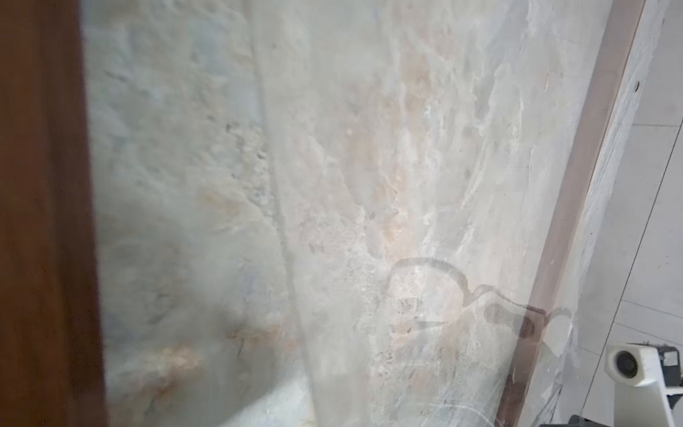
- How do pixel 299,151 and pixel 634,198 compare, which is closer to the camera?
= pixel 299,151
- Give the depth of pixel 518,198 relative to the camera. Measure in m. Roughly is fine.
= 0.20
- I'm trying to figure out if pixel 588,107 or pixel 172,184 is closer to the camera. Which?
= pixel 172,184
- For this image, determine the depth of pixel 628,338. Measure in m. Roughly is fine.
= 0.47
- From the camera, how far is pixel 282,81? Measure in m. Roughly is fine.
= 0.08
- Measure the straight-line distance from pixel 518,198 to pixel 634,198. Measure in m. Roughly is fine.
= 0.40
